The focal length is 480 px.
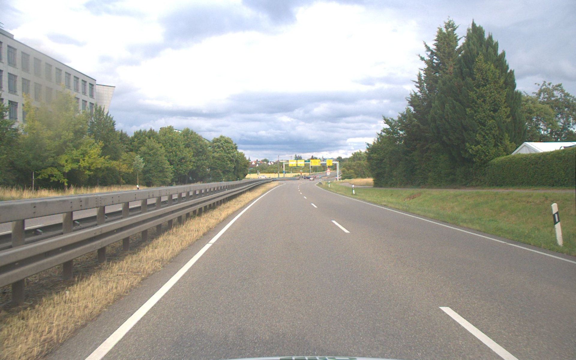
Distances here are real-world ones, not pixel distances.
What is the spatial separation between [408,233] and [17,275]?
35.8 ft

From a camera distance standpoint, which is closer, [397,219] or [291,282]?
[291,282]

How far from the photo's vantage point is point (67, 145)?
5355 cm

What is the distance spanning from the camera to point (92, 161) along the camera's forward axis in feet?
167

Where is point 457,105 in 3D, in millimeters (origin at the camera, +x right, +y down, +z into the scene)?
(12525, -5165, 36808)

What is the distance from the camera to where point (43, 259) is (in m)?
5.36

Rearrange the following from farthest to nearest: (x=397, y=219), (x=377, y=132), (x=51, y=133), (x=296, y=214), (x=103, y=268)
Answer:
(x=377, y=132)
(x=51, y=133)
(x=296, y=214)
(x=397, y=219)
(x=103, y=268)

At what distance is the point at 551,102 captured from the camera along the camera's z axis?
4435 cm

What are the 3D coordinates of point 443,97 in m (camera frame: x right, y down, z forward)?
(11.99, -6.00, 38.60)

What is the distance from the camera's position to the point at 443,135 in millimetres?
38319

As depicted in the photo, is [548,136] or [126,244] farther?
[548,136]

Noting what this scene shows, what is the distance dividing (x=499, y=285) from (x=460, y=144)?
3242cm

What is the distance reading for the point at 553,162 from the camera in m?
28.0

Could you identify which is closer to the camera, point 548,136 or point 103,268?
point 103,268

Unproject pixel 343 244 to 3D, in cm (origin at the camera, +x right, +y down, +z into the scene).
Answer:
(117, 148, 1128)

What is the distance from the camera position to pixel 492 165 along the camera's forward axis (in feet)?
116

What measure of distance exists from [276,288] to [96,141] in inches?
2331

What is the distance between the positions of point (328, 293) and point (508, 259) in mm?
4580

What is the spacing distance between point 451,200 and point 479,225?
13.4 meters

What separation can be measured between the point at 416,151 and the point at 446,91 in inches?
548

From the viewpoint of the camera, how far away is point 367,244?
11223mm

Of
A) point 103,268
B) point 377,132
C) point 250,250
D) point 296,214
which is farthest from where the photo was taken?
point 377,132

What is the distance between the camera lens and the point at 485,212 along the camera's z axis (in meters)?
22.1
